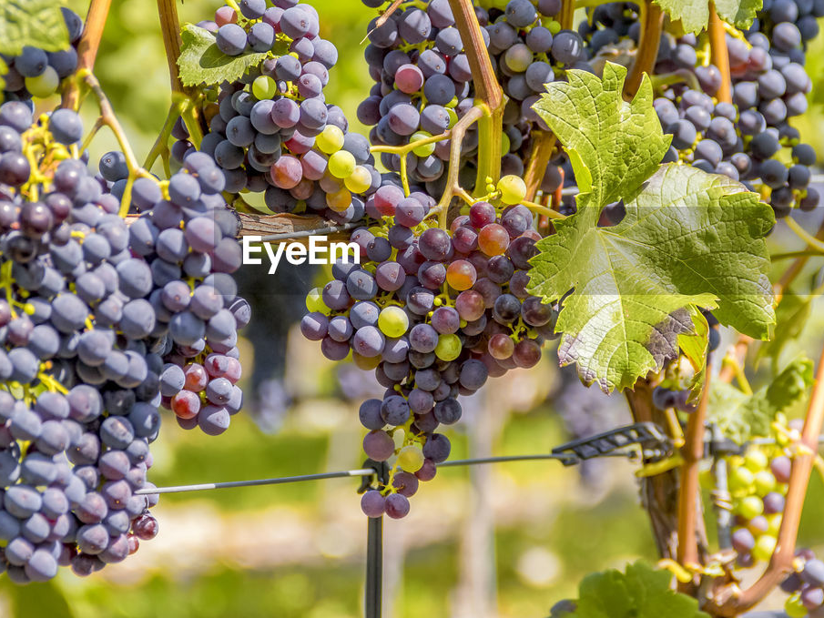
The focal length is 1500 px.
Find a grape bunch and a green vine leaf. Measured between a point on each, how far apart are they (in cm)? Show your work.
Grape bunch: at (66, 342), depth ≈ 51.4 cm
Green vine leaf: at (649, 243), depth ≈ 59.9 cm
Offset across the image ≈ 21.8 cm
Depth offset = 59.9 − 51.4 = 8.5 cm
Distance = √(offset across the image² + depth offset²) = √(21.8² + 8.5²) = 23.4 cm
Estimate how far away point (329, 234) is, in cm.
61.0
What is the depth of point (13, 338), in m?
0.501
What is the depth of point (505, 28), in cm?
62.3
